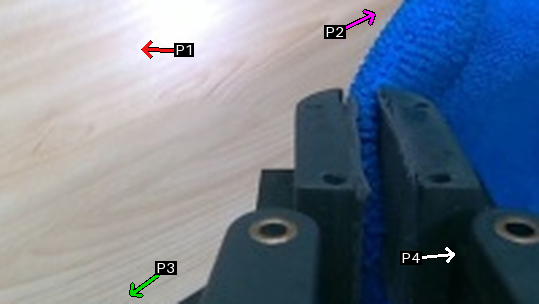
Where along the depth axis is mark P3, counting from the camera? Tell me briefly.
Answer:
It's roughly 25.1 centimetres from the lens.
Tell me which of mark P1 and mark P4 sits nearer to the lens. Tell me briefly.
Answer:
Mark P4, by the look of it.
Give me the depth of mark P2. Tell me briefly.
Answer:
Approximately 40.0 centimetres.
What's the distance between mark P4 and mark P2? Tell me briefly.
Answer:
My estimate is 34.2 centimetres.
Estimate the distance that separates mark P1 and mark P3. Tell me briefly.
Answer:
~15.7 centimetres
